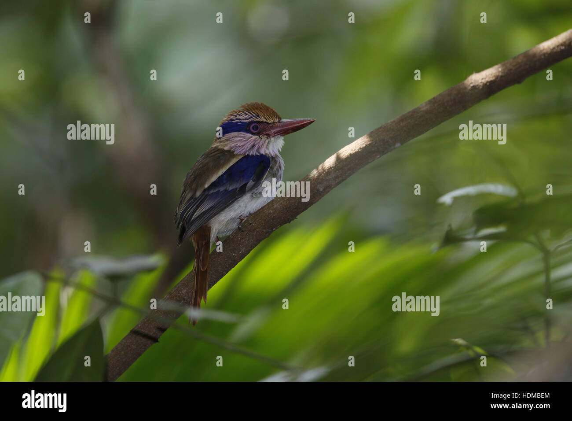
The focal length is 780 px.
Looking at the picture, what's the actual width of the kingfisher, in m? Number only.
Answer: 0.076
